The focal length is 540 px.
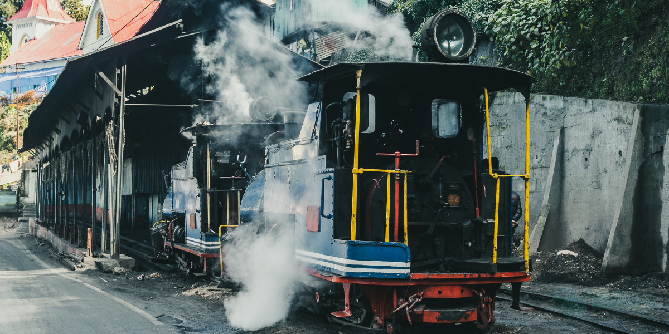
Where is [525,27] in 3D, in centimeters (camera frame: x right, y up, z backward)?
(454, 332, -1288)

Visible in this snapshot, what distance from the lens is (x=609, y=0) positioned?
1245 cm

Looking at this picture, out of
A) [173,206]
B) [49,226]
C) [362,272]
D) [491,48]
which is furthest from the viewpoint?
[49,226]

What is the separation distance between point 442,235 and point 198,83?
11.0 m

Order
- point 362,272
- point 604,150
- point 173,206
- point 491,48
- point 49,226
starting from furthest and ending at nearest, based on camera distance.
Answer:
point 49,226
point 491,48
point 173,206
point 604,150
point 362,272

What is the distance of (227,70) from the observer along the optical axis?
49.9ft

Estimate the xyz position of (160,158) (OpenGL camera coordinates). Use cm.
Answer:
(-754, 38, -2353)

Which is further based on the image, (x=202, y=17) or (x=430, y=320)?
(x=202, y=17)

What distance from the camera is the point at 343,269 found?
550 cm

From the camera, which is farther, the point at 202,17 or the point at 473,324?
the point at 202,17

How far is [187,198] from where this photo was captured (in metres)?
12.2

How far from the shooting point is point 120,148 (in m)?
13.8

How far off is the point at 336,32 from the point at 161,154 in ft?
34.6

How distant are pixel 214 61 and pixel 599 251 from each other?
35.3ft

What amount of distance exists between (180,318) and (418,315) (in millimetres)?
3885

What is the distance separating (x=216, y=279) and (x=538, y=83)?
1000cm

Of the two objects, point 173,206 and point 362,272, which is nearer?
point 362,272

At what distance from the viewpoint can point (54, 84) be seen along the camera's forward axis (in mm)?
15586

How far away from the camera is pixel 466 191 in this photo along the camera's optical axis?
20.4ft

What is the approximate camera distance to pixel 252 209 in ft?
27.9

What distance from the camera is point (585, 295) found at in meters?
8.84

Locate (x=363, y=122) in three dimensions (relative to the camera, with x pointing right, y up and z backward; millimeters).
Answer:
(303, 468, -5727)

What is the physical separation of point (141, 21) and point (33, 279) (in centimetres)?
2913
